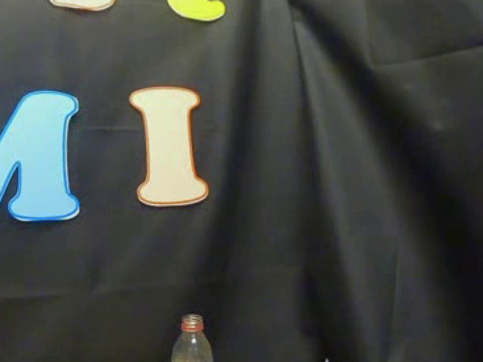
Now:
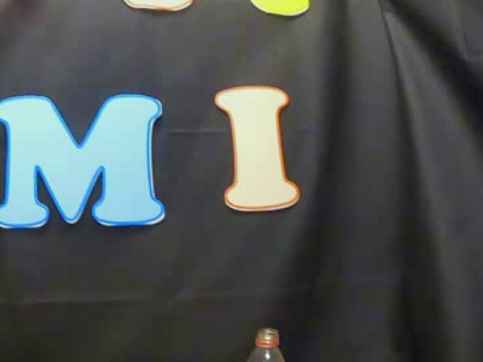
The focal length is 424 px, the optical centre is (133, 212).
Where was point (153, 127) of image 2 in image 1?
[69, 123]
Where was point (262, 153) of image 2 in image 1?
[173, 150]
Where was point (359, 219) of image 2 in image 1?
[264, 214]
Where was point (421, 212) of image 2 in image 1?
[325, 207]
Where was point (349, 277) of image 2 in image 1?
[256, 268]
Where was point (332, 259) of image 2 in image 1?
[238, 252]
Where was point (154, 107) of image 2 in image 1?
[71, 104]
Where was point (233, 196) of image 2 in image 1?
[145, 192]
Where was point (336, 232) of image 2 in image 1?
[243, 226]
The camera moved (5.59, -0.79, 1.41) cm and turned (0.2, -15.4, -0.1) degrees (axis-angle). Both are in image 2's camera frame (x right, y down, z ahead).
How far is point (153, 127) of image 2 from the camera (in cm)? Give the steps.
Match in image 1: (69, 123)
Lens distortion: too large to triangulate
Depth by eye: about 86.0 cm
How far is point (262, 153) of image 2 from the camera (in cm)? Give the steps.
Match in image 1: (173, 150)
Lens distortion: too large to triangulate
Depth by eye: about 85.2 cm
